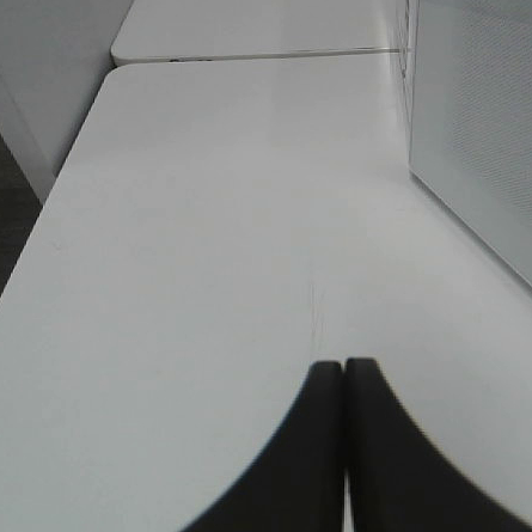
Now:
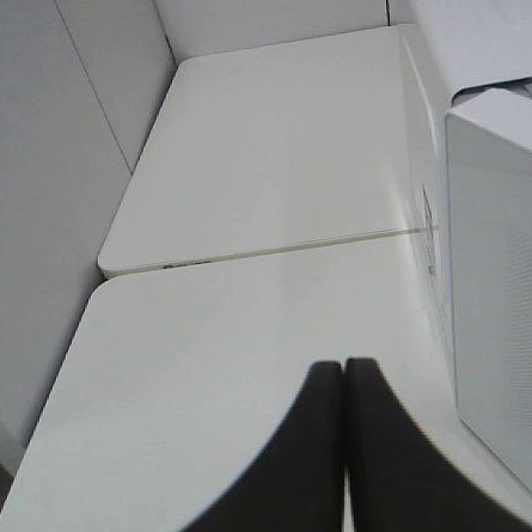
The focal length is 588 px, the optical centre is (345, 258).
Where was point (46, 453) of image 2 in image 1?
[74, 179]
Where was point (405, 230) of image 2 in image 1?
[387, 49]
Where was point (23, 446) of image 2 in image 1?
[54, 175]
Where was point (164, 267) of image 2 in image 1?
[171, 60]
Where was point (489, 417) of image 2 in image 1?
[432, 161]
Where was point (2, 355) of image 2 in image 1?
[39, 95]
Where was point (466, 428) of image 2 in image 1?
[415, 183]
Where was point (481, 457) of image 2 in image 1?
[422, 200]
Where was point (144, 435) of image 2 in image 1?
[156, 173]
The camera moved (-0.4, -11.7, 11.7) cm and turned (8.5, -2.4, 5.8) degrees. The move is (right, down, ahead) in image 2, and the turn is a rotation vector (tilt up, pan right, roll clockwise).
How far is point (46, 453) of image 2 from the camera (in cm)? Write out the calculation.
Same point in image 1: (74, 179)
Lens distortion: small
Without the rotation = (74, 179) rotated by (-8.5, 2.4, -5.8) degrees = (103, 293)
Disparity in y = 293 - 453 = -160 px
Pixels from centre = 293 - 258 = 35 px
Depth = (focal length × move down - pixels from centre × move ahead) / disparity = (588 × (-11.7) - 35 × 11.7) / (-160) = (-6879.6 - 409.5) / (-160) = -7289.1 / (-160) = 45.6 cm
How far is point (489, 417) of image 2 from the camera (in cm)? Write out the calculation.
Same point in image 1: (432, 161)
Lens distortion: small
Without the rotation = (432, 161) rotated by (-8.5, 2.4, -5.8) degrees = (450, 239)
Disparity in y = 239 - 417 = -178 px
Pixels from centre = 239 - 258 = -19 px
Depth = (focal length × move down - pixels from centre × move ahead) / disparity = (588 × (-11.7) - (-19) × 11.7) / (-178) = (-6879.6 - (-222.3)) / (-178) = -6657.3 / (-178) = 37.4 cm
